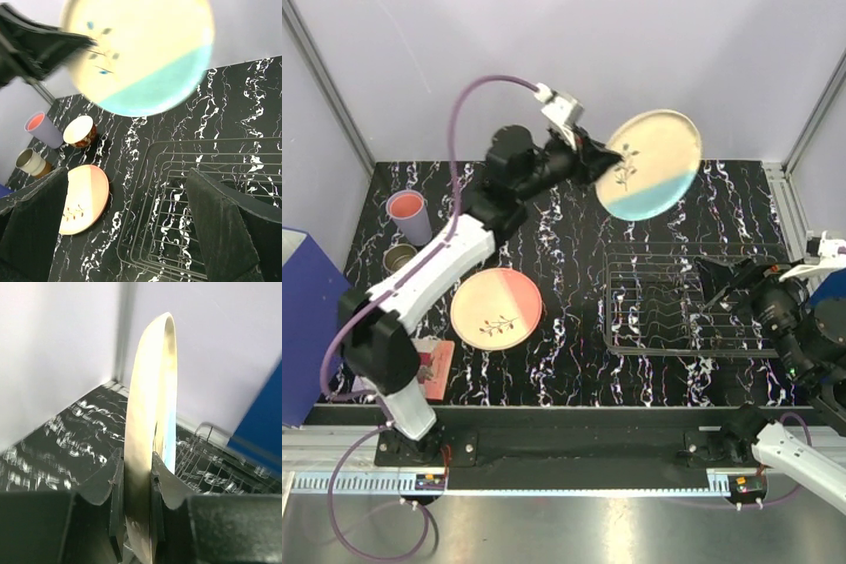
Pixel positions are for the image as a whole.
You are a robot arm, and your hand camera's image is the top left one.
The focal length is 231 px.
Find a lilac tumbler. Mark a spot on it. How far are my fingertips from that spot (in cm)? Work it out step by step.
Where the fingertips would meet: at (124, 173), depth: about 14.9 cm
Lilac tumbler: at (43, 129), depth: about 78.6 cm
Forward = object depth - fingertip depth = 78.6 - 14.9 = 63.7 cm
Right of the fingertips: about -28.7 cm
Down from the fingertips: about -6.7 cm
Straight-line distance = sqrt(forward^2 + right^2 + down^2) = sqrt(63.7^2 + (-28.7)^2 + (-6.7)^2) = 70.2 cm
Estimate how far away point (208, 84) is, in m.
0.703
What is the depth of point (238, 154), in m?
0.528
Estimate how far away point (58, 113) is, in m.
1.009
